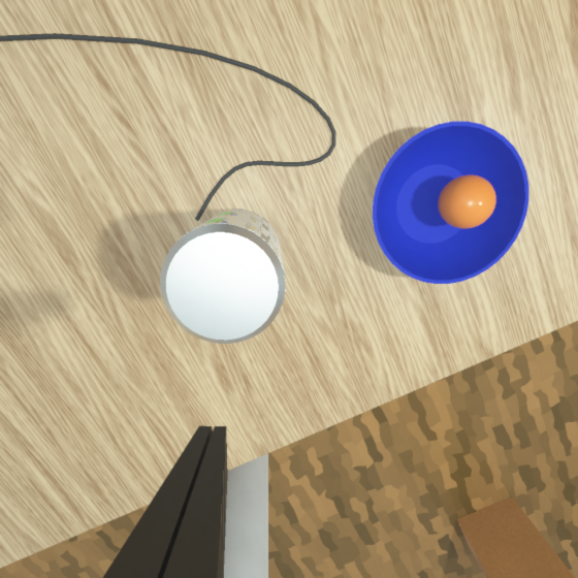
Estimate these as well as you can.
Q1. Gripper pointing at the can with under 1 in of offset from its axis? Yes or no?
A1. No

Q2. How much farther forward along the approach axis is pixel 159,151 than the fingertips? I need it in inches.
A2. 8.1 in

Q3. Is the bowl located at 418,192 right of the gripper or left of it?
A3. Right

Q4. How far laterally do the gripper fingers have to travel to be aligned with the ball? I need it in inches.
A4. Right 6.0 in

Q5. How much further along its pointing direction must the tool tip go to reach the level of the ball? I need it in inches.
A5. 6.8 in

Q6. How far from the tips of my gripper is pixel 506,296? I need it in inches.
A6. 12.3 in

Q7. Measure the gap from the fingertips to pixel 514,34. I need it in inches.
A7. 13.7 in

